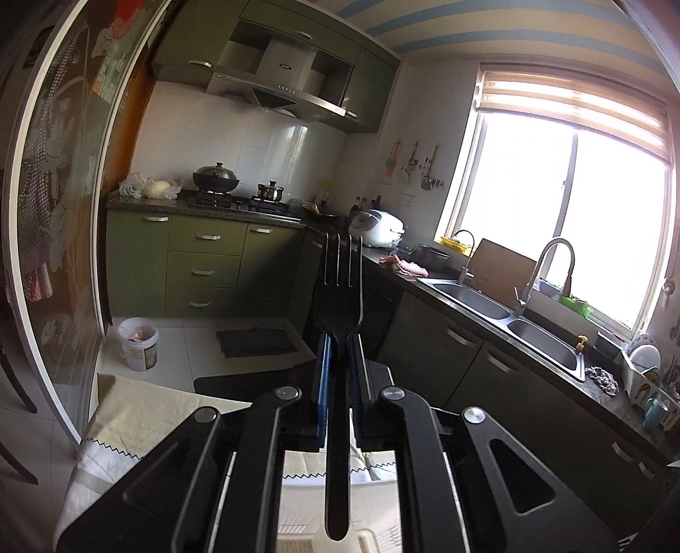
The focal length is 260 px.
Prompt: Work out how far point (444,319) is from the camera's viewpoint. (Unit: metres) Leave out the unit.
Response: 0.89

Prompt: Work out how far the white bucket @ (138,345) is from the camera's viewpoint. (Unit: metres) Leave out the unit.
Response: 0.97

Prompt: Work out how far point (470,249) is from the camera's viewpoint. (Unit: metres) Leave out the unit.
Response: 1.39

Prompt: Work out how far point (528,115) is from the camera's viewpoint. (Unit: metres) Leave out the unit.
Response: 1.04

